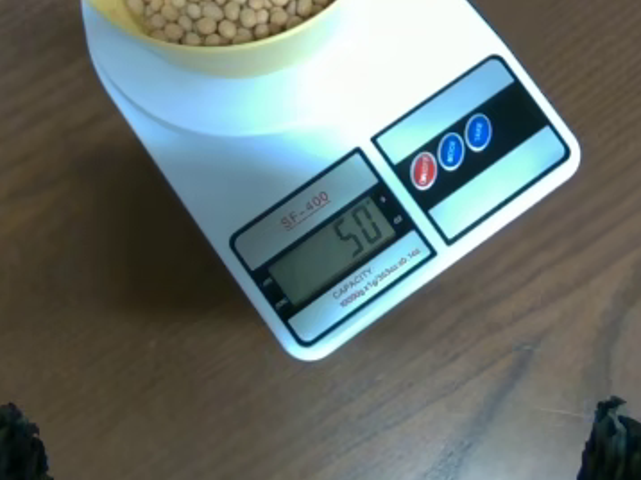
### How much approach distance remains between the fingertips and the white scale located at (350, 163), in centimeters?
16.2 cm

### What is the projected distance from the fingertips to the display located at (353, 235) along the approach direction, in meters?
0.147 m

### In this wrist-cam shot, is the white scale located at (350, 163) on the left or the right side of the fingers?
Right

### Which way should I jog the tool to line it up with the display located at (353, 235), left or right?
Right

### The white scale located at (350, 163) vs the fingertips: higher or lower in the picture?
Higher

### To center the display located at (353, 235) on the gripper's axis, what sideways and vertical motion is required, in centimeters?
1.6 cm right, 3.0 cm down

